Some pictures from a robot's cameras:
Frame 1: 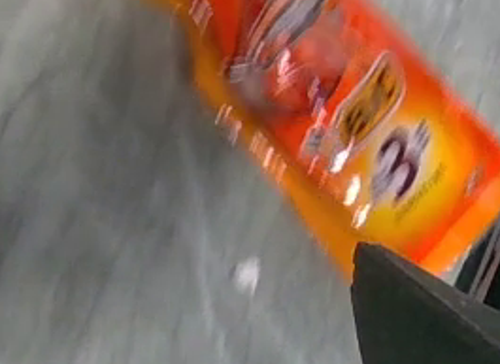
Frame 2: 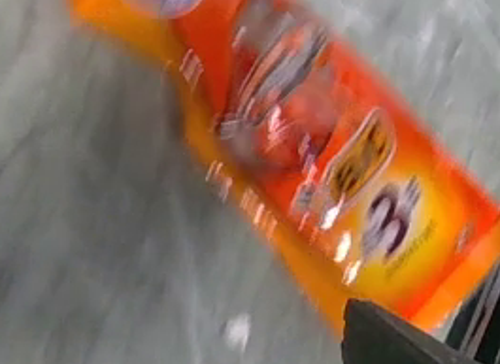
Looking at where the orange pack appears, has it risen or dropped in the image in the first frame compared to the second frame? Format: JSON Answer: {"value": "risen"}
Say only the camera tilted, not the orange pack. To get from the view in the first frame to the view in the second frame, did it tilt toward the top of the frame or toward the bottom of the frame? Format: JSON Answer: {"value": "toward the top of the frame"}
